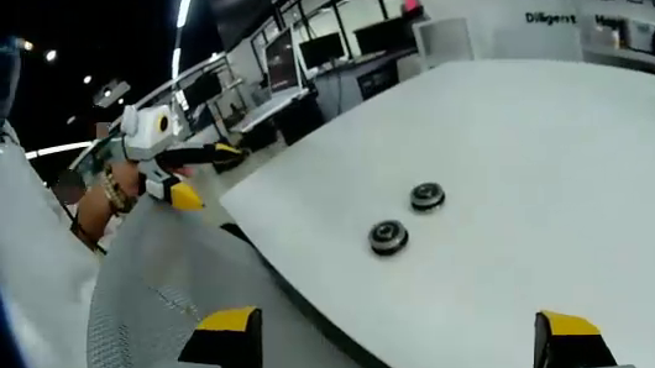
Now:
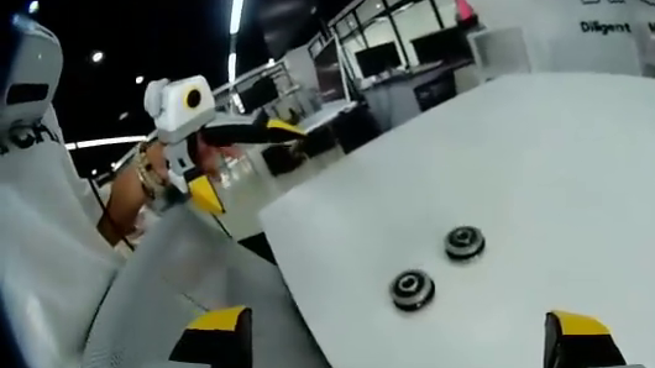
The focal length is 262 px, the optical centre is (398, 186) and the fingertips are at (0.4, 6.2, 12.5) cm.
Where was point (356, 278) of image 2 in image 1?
[332, 235]
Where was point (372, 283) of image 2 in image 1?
[349, 235]
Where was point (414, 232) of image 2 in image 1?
[380, 191]
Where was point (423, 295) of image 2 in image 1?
[398, 240]
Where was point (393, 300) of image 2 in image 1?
[371, 246]
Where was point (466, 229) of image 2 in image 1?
[428, 185]
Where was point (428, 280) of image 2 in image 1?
[401, 228]
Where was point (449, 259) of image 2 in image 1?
[415, 210]
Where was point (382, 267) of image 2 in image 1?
[355, 221]
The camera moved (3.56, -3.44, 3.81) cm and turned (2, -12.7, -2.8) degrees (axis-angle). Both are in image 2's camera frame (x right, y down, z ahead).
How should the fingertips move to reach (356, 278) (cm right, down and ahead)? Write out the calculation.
Same point in image 1: (332, 235)
Lens distortion: too large to triangulate
Depth ~ 29.6 cm
Right of the camera ~ -5.0 cm
Down from the camera ~ 11.0 cm
Offset = (right, down, depth) - fingertips = (-5.0, 11.0, 29.6) - (0.4, 6.2, 12.5) = (-5.4, 4.8, 17.1) cm
Would the fingertips close on that exact spot? no
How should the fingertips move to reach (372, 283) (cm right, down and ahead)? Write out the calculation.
Same point in image 1: (349, 235)
Lens distortion: too large to triangulate
Depth ~ 28.1 cm
Right of the camera ~ -3.0 cm
Down from the camera ~ 11.0 cm
Offset = (right, down, depth) - fingertips = (-3.0, 11.0, 28.1) - (0.4, 6.2, 12.5) = (-3.4, 4.8, 15.6) cm
Would the fingertips close on that exact spot? no
